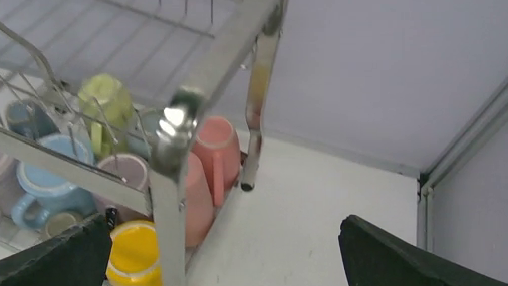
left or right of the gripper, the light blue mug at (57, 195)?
The answer is left.
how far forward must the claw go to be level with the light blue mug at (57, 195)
About 218 mm, forward only.
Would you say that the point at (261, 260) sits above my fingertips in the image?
No.
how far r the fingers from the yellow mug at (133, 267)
327 mm away.
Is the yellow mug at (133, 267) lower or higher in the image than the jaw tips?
In the image, the yellow mug at (133, 267) appears lower than the jaw tips.
